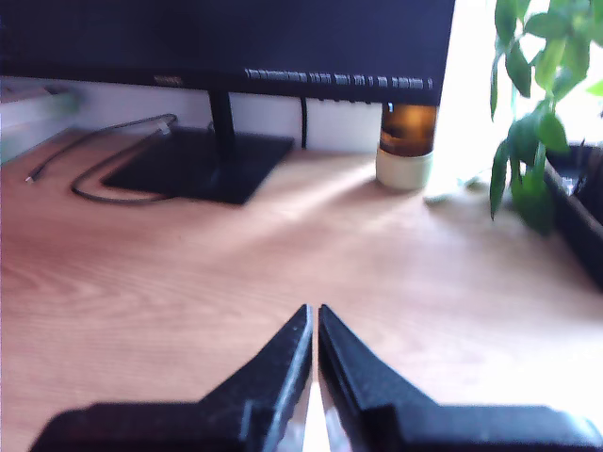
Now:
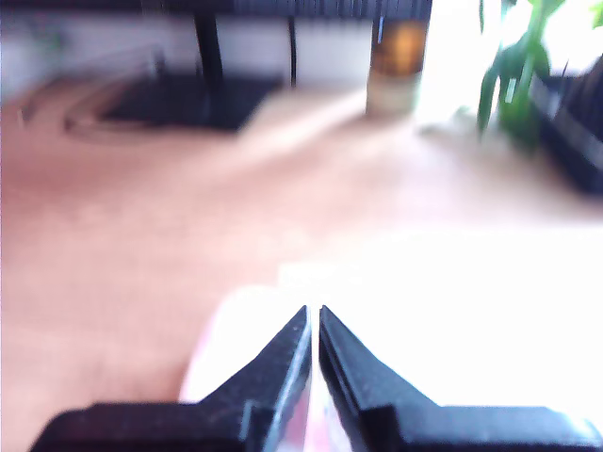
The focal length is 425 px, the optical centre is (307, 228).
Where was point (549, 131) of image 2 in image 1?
[566, 210]
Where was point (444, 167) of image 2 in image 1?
[457, 244]
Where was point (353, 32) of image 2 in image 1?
[363, 105]
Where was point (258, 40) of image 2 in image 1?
[270, 110]
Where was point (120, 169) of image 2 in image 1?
[122, 238]
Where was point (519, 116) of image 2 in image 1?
[533, 194]
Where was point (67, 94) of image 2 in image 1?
[78, 157]
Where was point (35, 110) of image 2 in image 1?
[42, 173]
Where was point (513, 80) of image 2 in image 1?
[526, 157]
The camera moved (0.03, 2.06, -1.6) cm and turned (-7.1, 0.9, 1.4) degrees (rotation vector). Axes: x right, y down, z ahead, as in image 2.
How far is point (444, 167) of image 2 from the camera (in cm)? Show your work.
Match in image 1: (457, 244)
Lens distortion: small
Without the rotation = (457, 244) rotated by (7.1, -0.9, -1.4) degrees = (450, 188)
Disparity in y = 188 - 167 = 21 px
Pixels from centre = 188 - 228 = -40 px
Depth = (focal length × move down - pixels from centre × move ahead) / disparity = (425 × 2.06 - (-40) × (-1.6)) / 21 = (875.5 - 64) / 21 = 811.5 / 21 = 38.6 cm
